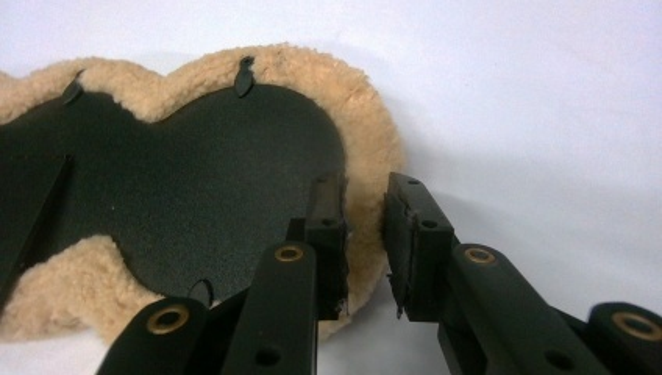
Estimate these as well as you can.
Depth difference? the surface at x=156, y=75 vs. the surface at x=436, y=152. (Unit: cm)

Around 2.8 centimeters deeper.

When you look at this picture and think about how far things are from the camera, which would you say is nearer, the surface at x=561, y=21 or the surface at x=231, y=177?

The surface at x=231, y=177, it seems.

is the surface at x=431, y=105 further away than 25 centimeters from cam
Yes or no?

No.

